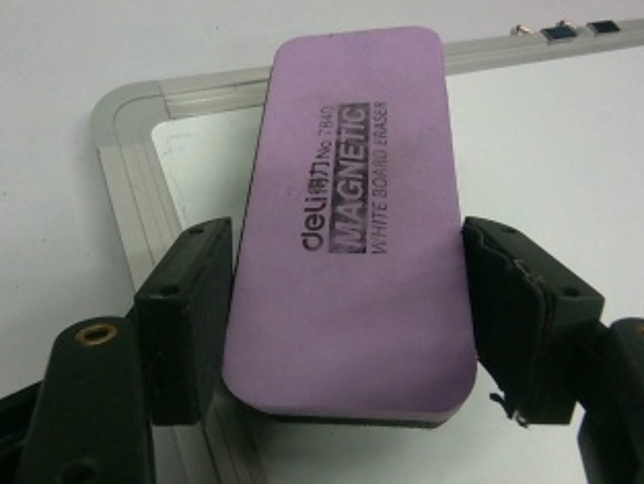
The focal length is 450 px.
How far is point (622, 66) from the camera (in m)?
0.221
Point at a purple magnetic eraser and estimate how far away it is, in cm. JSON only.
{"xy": [350, 338], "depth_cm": 8.6}
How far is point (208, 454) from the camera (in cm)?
10.5
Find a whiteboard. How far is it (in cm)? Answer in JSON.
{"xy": [593, 134], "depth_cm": 19.2}
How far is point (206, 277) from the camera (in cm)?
8.0
